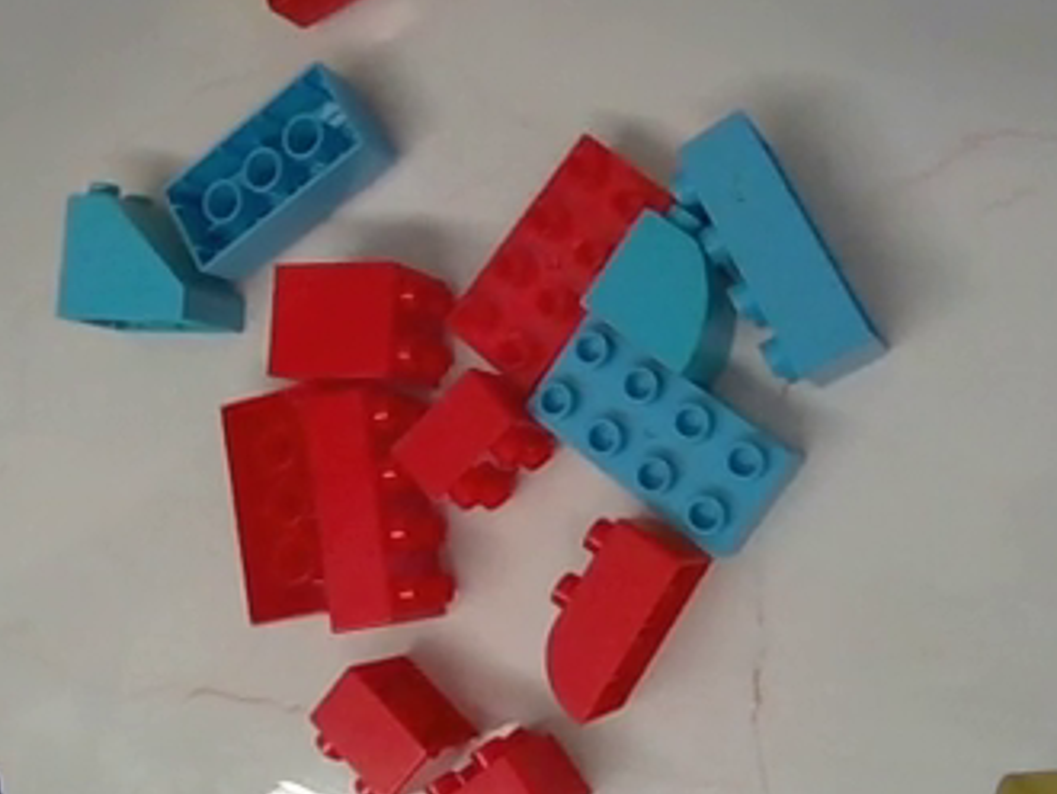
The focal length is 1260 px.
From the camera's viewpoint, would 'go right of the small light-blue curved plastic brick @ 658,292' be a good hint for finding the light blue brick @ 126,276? no
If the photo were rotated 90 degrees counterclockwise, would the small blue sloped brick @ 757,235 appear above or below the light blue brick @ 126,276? above
